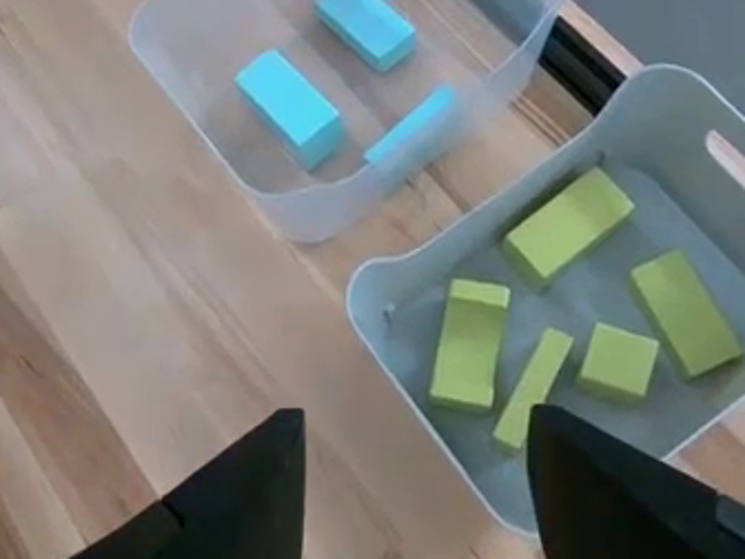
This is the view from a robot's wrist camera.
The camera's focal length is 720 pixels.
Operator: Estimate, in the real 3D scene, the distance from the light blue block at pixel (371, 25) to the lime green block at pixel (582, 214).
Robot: The distance from the light blue block at pixel (371, 25) to the lime green block at pixel (582, 214) is 169 millimetres.
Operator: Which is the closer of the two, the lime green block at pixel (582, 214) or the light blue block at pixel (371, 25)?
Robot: Comparing how far the lime green block at pixel (582, 214) and the light blue block at pixel (371, 25) are from the camera, the nearer is the lime green block.
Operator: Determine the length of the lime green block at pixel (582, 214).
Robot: Measured end to end, the lime green block at pixel (582, 214) is approximately 65 millimetres.
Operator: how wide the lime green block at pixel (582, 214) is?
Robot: A gripper closing on the lime green block at pixel (582, 214) needs an opening of about 30 millimetres.
